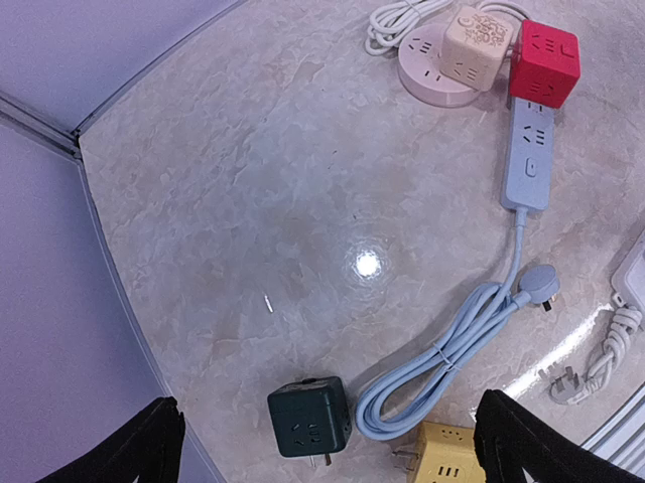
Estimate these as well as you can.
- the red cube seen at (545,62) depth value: 9.6 inches
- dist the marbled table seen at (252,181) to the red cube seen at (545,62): 12.4 inches
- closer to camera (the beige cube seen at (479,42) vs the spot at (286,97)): the beige cube seen at (479,42)
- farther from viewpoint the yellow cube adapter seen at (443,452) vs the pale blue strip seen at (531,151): the pale blue strip
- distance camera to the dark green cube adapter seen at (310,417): 10.1 inches
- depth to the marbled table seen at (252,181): 14.6 inches
